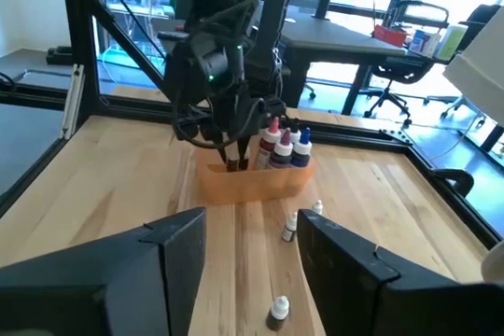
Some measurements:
Q1. Compared to the orange tray at [246, 186], is the small bottle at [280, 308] down or up on screen?
A1. Down

Q2. Which way along the left-right axis of the frame is the hand from the small bottle?
A2. Left

Q3. Looking at the orange tray at [246, 186], would the small bottle have to come closer to the camera or go farther from it to end up there?
A3. Farther

